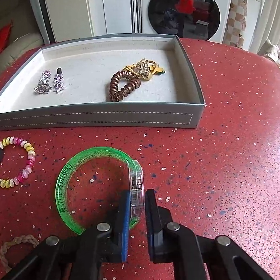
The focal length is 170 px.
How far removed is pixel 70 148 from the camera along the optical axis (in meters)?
0.169

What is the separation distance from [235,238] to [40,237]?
0.177m

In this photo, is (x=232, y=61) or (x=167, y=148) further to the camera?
(x=232, y=61)

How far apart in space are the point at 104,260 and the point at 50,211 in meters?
0.100

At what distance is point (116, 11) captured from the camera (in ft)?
3.039

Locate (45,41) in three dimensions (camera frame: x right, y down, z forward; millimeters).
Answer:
(-620, -677, 840)

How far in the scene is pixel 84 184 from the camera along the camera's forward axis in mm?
145

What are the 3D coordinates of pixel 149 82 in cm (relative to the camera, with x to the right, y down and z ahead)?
(1.4, -8.2, 22.6)

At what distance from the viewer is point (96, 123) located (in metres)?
0.179

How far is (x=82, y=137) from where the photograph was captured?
0.176m

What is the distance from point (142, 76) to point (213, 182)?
6.44 inches

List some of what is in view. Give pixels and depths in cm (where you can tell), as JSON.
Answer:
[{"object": "pink-and-yellow coil bracelet", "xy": [28, 158]}, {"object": "green wristband", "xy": [63, 184], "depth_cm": 13.1}, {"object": "brown coil hair tie", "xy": [124, 86]}, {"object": "grey tray", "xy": [92, 123], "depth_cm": 17.8}]

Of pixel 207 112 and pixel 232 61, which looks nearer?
pixel 207 112

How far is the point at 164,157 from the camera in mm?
160

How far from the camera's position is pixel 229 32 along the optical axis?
942 mm

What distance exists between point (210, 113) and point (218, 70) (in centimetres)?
12.8

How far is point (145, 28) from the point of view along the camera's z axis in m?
0.988
